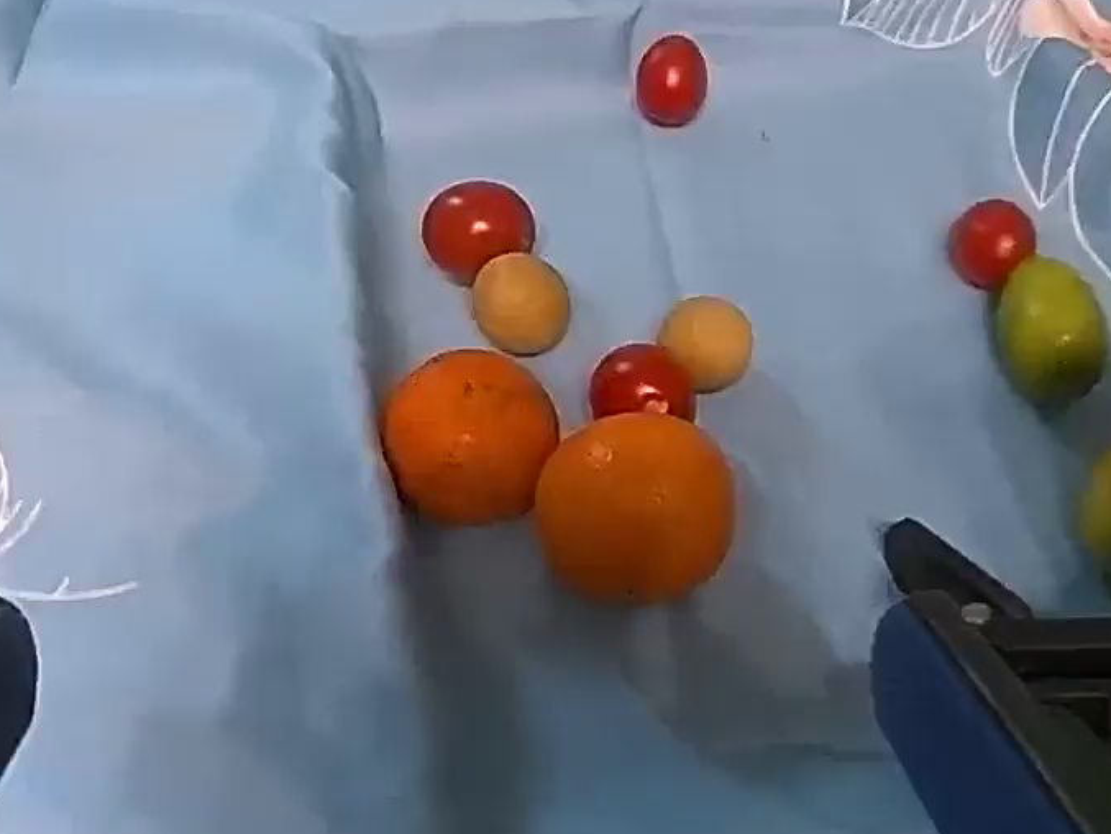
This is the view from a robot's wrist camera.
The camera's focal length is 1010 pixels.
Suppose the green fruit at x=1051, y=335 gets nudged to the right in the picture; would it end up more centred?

No

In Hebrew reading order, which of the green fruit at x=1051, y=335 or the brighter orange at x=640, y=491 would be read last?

The brighter orange

